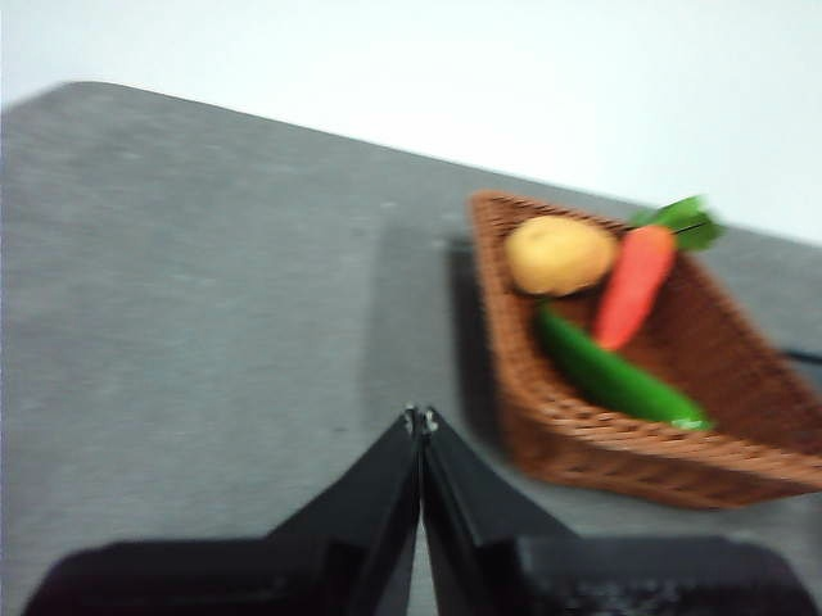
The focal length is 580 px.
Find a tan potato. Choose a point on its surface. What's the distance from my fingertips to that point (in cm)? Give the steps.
Where the fingertips would meet: at (420, 426), depth ≈ 13.3 cm
Tan potato: at (559, 252), depth ≈ 42.7 cm
Ahead = object depth - fingertip depth = 42.7 - 13.3 = 29.4 cm
Right of the fingertips ≈ 10.2 cm
Down from the fingertips ≈ -6.9 cm
Straight-line distance = sqrt(ahead^2 + right^2 + down^2) = sqrt(29.4^2 + 10.2^2 + (-6.9)^2) = 31.9 cm
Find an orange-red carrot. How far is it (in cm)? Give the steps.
Pixel: (632, 286)
Edge pixels: (611, 278), (656, 295)
Span in pixels = sqrt((656 - 611)^2 + (295 - 278)^2) = 48 px
Actual span ≈ 3.6 cm
Distance = focal length * actual span / span in pixels = 580 * 3.6 / 48 = 43.5 cm
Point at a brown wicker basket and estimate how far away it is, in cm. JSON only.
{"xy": [578, 425], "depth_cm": 25.2}
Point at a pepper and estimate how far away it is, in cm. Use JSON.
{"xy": [615, 375], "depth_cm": 34.3}
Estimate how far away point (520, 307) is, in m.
0.44
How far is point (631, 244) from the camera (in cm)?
46.1
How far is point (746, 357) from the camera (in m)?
0.37
